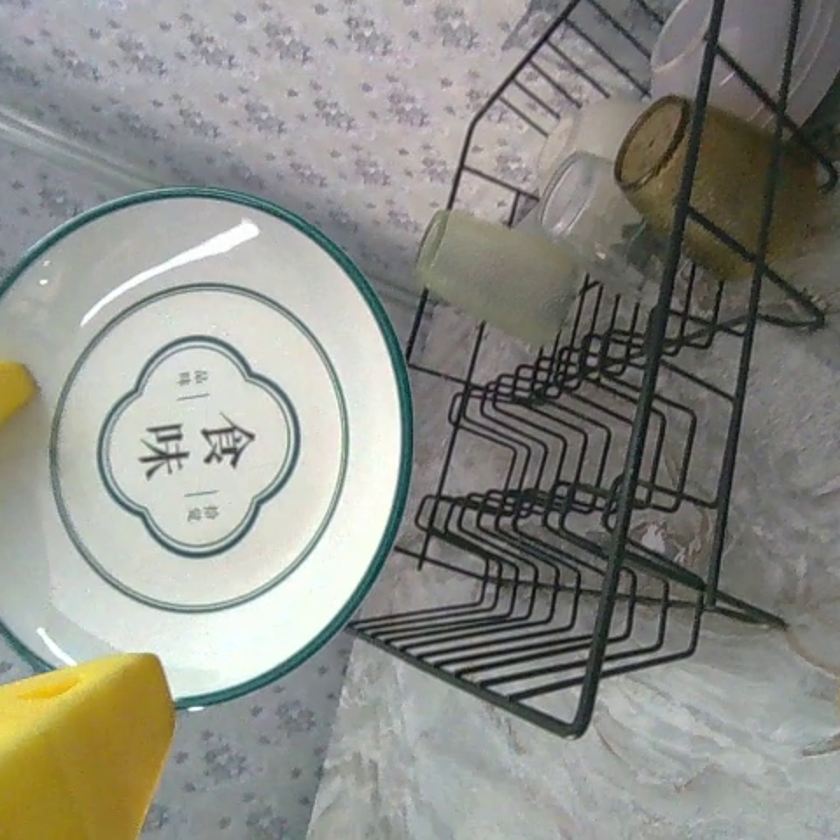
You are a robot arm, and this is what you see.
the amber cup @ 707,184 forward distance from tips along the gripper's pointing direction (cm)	26.2
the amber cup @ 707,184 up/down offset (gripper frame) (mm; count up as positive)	+37
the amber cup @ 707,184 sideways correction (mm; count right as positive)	+96
